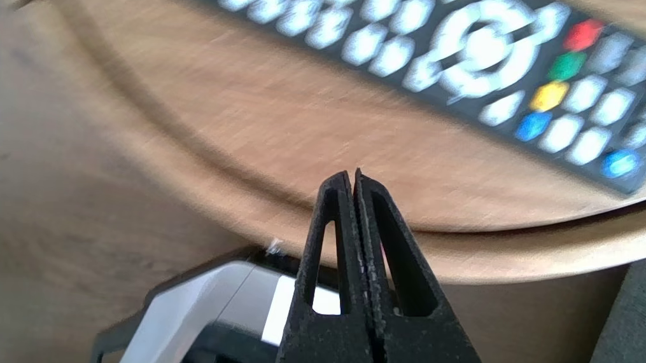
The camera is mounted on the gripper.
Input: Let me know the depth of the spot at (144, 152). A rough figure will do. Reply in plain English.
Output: 0.17 meters.
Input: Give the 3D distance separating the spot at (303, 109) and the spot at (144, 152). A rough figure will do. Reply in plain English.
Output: I get 0.07 meters.
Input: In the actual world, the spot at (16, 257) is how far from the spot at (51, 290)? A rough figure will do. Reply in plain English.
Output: Roughly 0.10 meters in a straight line.
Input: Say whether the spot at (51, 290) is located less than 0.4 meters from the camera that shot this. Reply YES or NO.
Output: NO
